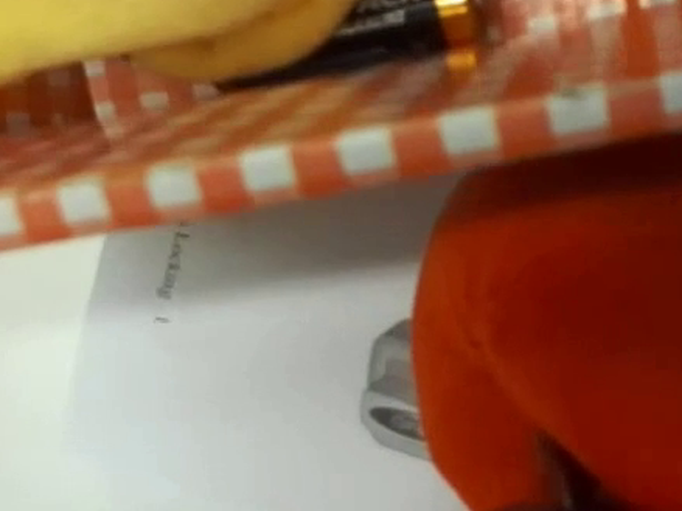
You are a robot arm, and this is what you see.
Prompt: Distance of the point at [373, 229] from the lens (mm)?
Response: Depth: 222 mm.

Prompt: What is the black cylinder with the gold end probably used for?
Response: Powering small devices, like a battery

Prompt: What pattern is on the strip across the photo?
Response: Red and white checks

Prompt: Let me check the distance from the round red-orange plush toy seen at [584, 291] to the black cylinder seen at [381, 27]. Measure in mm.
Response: They're about 68 mm apart.

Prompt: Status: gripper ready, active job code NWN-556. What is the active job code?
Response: The active job code is NWN-556.

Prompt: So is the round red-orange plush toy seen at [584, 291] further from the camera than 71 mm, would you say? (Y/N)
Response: Y

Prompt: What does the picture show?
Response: A tilted, blurry close-up shows a red-and-white checked edge with a yellow object and a black-and-gold cylinder above it, and a large red-orange object over a white printed sheet below.

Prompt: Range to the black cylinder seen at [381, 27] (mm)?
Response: Its depth is about 184 mm.

